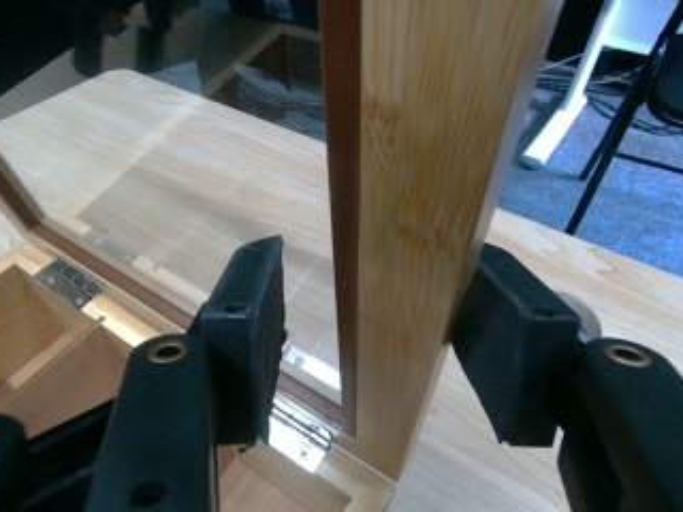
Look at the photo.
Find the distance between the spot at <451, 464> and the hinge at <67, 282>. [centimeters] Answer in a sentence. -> A straight line from the spot at <451, 464> to the hinge at <67, 282> would be 21.9 cm long.
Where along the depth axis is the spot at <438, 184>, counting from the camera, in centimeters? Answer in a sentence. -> The distance between the lens and the spot at <438, 184> is 6.3 cm.
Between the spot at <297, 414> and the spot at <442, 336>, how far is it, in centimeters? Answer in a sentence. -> The distance separating the spot at <442, 336> and the spot at <297, 414> is roughly 11.6 cm.
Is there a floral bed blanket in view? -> No
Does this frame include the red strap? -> No
